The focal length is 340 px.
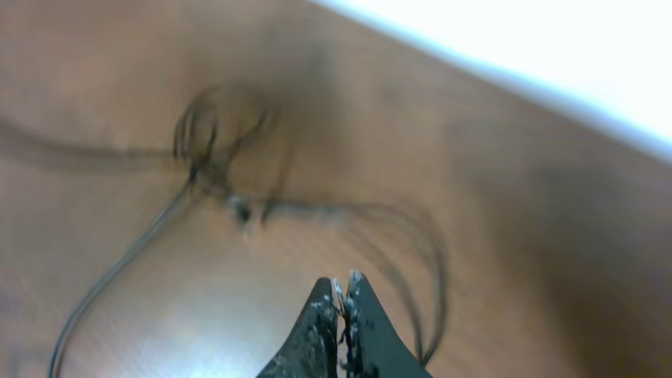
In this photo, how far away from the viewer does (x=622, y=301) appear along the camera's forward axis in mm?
334

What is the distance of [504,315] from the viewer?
335mm

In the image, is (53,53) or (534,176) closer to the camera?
(534,176)

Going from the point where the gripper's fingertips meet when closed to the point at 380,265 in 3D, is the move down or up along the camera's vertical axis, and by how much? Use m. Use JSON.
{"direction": "down", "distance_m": 0.047}

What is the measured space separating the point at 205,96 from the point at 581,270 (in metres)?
0.497

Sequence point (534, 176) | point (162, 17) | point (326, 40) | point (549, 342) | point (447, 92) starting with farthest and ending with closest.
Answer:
point (162, 17)
point (326, 40)
point (447, 92)
point (534, 176)
point (549, 342)

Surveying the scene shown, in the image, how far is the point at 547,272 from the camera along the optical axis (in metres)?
0.349

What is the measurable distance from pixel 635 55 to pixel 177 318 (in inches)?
20.09

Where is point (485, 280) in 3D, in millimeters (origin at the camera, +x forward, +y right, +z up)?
(350, 157, -96)

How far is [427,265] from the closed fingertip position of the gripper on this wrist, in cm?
28.7

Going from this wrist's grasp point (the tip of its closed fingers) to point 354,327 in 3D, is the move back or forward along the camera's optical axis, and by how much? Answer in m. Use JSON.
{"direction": "back", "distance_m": 0.028}

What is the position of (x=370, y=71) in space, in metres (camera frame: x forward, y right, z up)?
(0.469, 0.051, 0.159)

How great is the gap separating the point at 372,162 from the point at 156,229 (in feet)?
0.865

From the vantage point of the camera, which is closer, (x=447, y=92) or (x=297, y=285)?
(x=297, y=285)

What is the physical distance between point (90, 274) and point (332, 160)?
301mm

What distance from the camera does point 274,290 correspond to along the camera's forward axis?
35.7 cm

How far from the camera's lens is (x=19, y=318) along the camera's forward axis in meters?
0.359

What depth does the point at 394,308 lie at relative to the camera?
343mm

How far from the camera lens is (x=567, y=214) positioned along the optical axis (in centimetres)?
37.2

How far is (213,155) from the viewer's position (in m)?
0.428

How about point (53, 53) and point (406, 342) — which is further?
point (53, 53)

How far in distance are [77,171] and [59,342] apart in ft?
0.667

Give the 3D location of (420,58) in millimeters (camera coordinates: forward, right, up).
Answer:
(473, 122, 180)

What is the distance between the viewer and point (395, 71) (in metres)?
0.467

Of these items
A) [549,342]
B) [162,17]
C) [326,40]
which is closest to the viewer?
[549,342]

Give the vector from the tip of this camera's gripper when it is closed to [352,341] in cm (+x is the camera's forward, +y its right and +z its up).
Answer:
(-3.3, 0.4, 0.7)

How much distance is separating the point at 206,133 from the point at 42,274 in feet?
0.790
